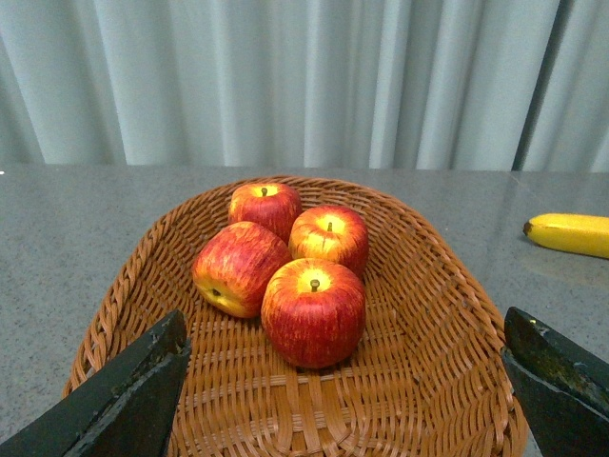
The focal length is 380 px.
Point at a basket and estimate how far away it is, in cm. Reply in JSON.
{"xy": [422, 389], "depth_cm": 23.8}
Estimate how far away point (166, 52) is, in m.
0.581
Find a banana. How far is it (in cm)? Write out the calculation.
Position in the image: (578, 233)
Endpoints: (565, 251), (569, 213)
Apparent size = sqrt((569 - 565)^2 + (251 - 213)^2) = 38 px
Physical size ≈ 4.1 cm
Distance from the camera = focal length * physical size / apparent size = 380 * 4.1 / 38 = 41.0 cm
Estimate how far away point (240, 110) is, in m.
0.599
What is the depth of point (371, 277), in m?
0.350
